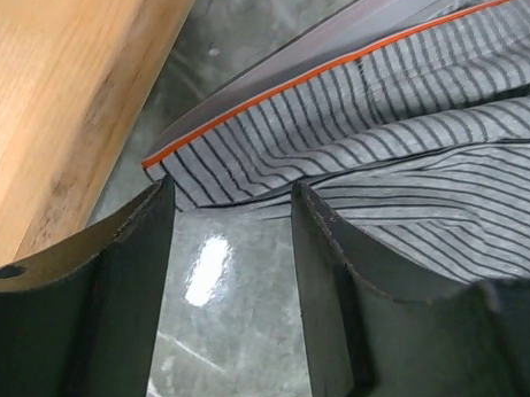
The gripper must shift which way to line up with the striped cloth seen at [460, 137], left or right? right
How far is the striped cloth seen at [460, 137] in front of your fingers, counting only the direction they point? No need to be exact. about 0.05 m
